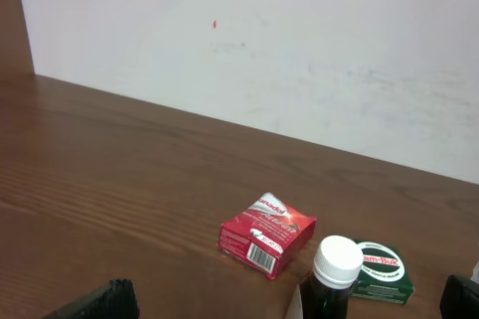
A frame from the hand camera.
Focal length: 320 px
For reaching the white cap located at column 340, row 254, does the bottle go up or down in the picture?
up
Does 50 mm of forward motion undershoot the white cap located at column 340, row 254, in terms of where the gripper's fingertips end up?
yes
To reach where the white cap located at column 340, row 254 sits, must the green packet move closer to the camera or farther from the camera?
closer
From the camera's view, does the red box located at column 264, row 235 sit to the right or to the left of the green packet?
left
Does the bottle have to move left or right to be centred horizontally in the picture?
left
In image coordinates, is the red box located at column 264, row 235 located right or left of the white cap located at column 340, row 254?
left
